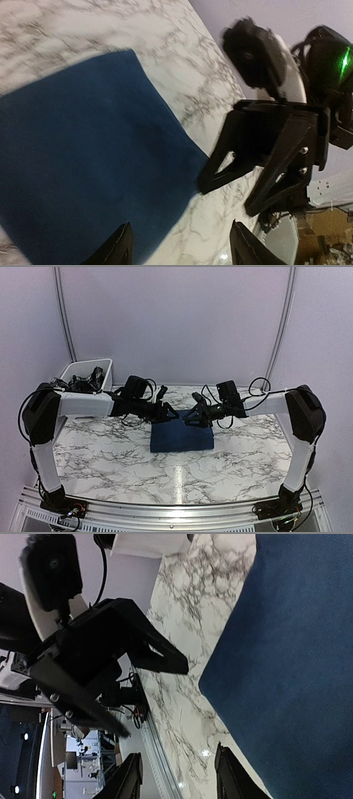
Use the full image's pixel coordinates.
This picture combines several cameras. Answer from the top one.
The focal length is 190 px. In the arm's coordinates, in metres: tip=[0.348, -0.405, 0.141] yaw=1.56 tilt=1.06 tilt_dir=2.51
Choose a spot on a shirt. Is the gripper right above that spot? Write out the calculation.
Shirt: at (83, 155)
Going straight down, the gripper lands at: (98, 215)
Offset right in the image ≈ -0.023 m
Offset up in the image ≈ 0.065 m
Image right, in the arm's axes = (cos(yaw), sin(yaw)) = (cos(1.56), sin(1.56)) = (0.011, 1.000)
Image up, in the arm's axes = (-sin(yaw), cos(yaw)) = (-1.000, 0.011)
Move = offset right · image right + offset up · image up = -0.023 · (0.011, 1.000) + 0.065 · (-1.000, 0.011) = (-0.065, -0.022) m
New position = tip + move = (0.348, -0.405) + (-0.065, -0.022) = (0.283, -0.427) m
Distance to move = √((-0.065)² + (-0.022)²) = 0.069 m
Lined up (within 0.02 m)? 0.069 ≥ 0.02, so no
